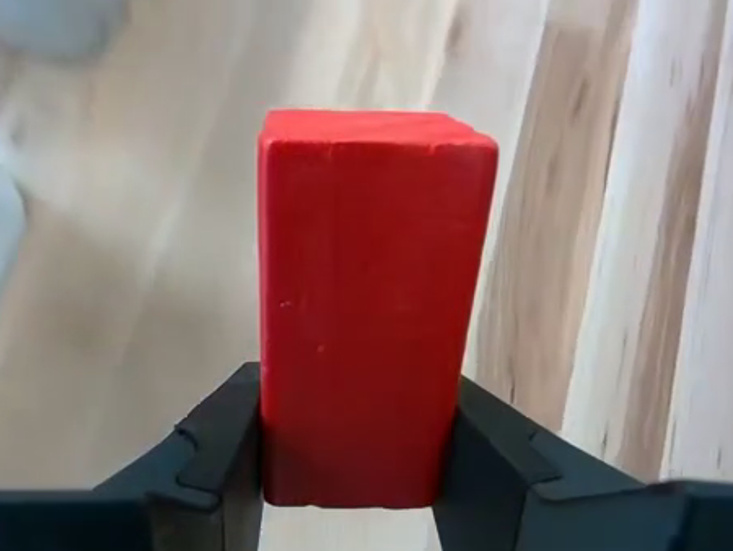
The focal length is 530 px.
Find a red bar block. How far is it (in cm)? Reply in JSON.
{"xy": [377, 178], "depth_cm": 6.7}
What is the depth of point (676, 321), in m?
0.226
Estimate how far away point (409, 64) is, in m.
0.242
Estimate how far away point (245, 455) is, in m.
0.074
